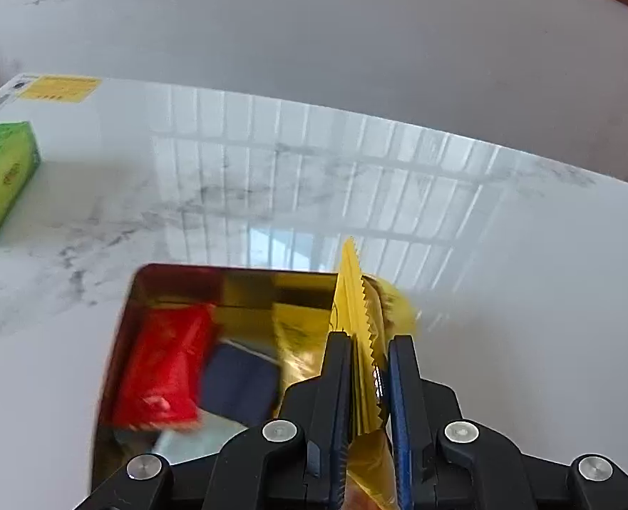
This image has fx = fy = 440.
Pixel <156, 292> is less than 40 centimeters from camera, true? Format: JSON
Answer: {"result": true}
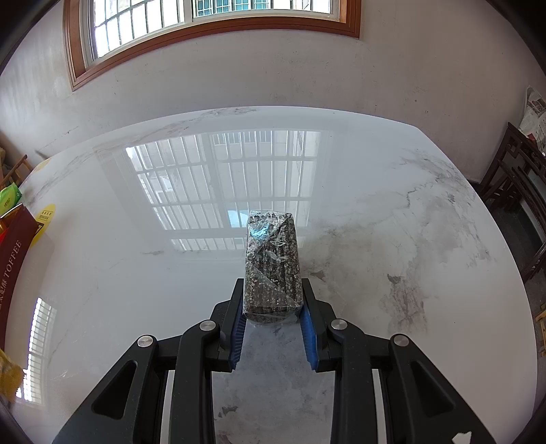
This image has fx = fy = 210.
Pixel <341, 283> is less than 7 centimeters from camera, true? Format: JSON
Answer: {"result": false}
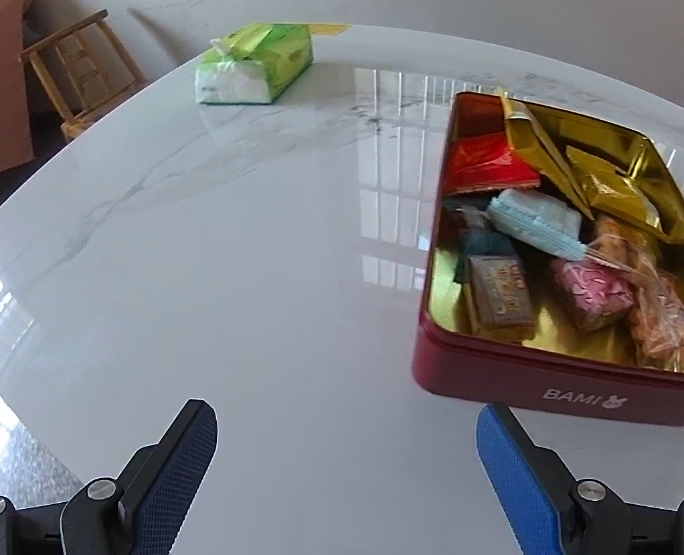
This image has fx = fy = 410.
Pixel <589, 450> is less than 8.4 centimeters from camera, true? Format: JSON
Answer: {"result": false}
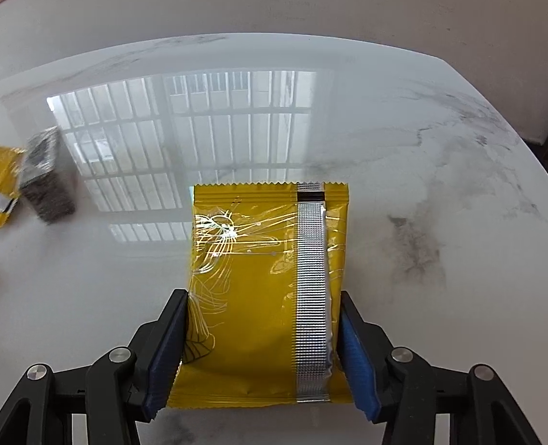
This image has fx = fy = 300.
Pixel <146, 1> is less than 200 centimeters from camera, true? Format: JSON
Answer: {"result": true}
